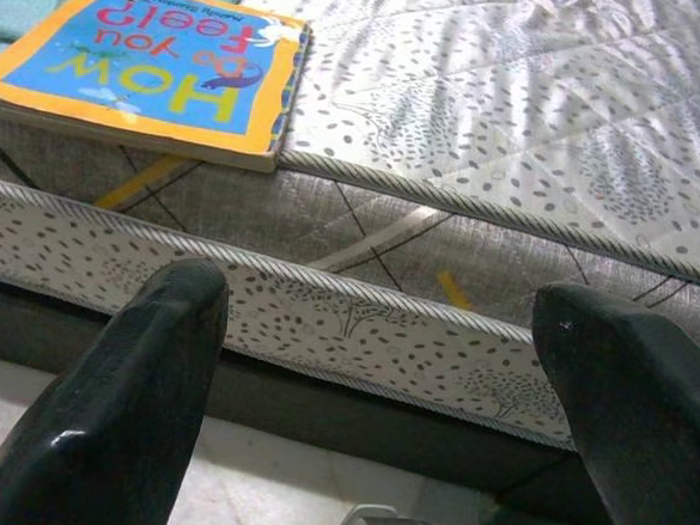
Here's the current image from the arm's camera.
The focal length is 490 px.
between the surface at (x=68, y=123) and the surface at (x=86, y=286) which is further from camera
The surface at (x=86, y=286).
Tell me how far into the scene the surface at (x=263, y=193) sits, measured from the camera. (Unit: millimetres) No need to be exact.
296 mm.
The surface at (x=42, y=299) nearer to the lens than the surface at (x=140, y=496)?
No.
